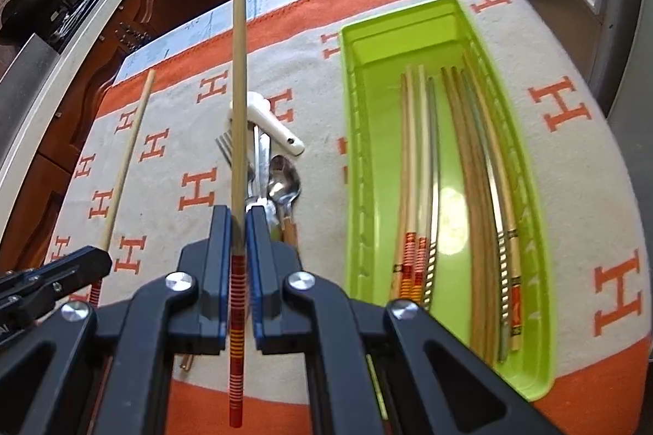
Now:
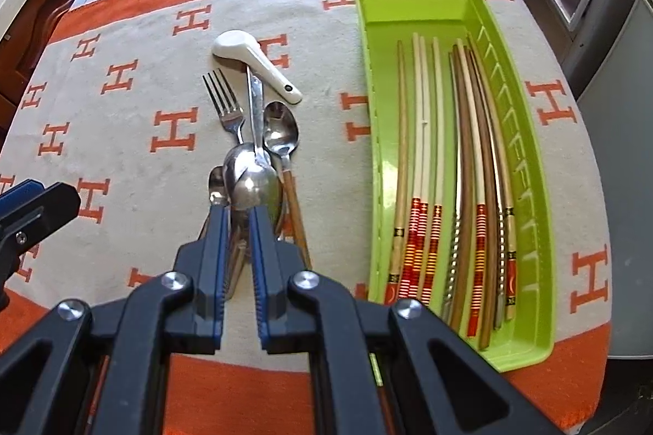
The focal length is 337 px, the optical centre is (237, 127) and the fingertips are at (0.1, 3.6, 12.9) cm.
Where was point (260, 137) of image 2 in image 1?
[264, 189]
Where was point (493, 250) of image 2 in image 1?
[493, 278]
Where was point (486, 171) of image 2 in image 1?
[483, 194]
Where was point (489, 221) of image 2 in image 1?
[487, 247]
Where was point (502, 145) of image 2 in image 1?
[501, 164]
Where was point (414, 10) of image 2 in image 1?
[410, 40]
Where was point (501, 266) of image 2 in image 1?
[503, 293]
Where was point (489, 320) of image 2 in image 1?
[493, 353]
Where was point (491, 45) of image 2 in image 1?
[480, 59]
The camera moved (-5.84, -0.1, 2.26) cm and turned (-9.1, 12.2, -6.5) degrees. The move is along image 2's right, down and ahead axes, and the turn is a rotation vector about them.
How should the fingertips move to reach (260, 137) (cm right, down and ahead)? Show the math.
Same point in image 1: (264, 189)
Lens distortion: small
Corrected for the turn = (264, 189) rotated by (9.1, -12.2, 6.5) degrees = (188, 134)
Disparity in x = 188 - 260 = -72 px
Pixels from centre = 188 - 237 = -49 px
Depth = (focal length · move right - pixels from centre · move ahead) / disparity = (337 · (-5.84) - (-49) · 2.26) / (-72) = (-1968.08 - (-110.74)) / (-72) = -1857.34 / (-72) = 25.8 cm
Right of the camera = (x - centre x) · depth / focal length = (260 - 237) · 25.8 / 337 = 1.8 cm
Down from the camera = (y - centre y) · depth / focal length = (137 - 127) · 25.8 / 337 = 0.8 cm
From the fingertips = (right, down, depth) - fingertips = (1.8, 0.8, 25.8) - (0.1, 3.6, 12.9) = (1.7, -2.8, 12.9) cm
Between the fingers? no
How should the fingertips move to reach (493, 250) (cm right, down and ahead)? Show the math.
Same point in image 1: (493, 278)
Lens distortion: too large to triangulate
Depth by eye ≈ 16.3 cm
Right of the camera ≈ 16.9 cm
Down from the camera ≈ 8.1 cm
From the fingertips = (right, down, depth) - fingertips = (16.9, 8.1, 16.3) - (0.1, 3.6, 12.9) = (16.8, 4.5, 3.4) cm
Between the fingers? no
